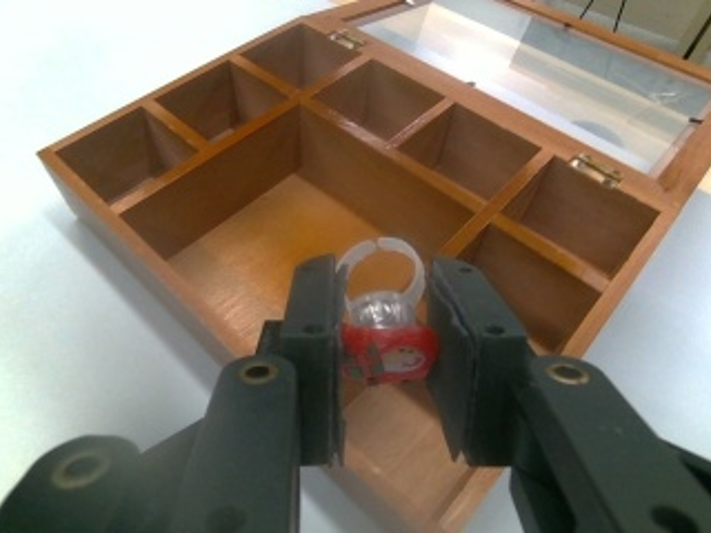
Q1. Quick one: the wooden box at x=136, y=212 or pixel x=565, y=387, which is farther out from the camera?
A1. The wooden box at x=136, y=212

Q2. Is the camera more than 60 centimetres away from pixel x=85, y=101?
A2. No

Q3. How far does the camera sit from pixel x=223, y=332? Use centimetres.
A3. About 18.8 centimetres

Q4. Give me the depth of pixel x=114, y=265. Use centimetres.
A4. About 26.4 centimetres

